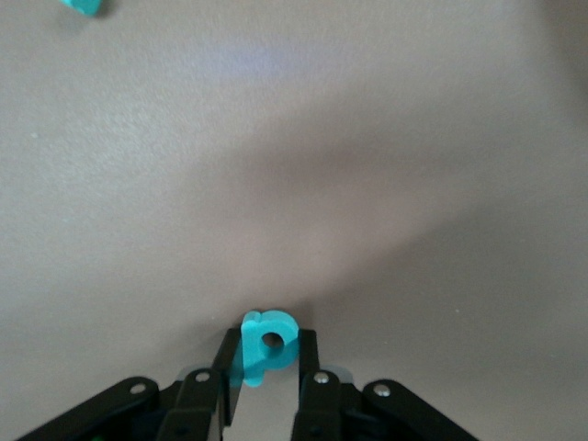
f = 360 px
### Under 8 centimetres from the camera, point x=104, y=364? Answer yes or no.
No

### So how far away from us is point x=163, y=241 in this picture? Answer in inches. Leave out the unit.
5.9

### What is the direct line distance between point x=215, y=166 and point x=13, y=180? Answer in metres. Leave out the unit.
0.083

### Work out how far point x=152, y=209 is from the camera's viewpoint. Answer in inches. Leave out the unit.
5.8

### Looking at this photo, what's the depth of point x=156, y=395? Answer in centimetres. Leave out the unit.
11.0

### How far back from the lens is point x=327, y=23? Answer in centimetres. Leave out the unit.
13.2

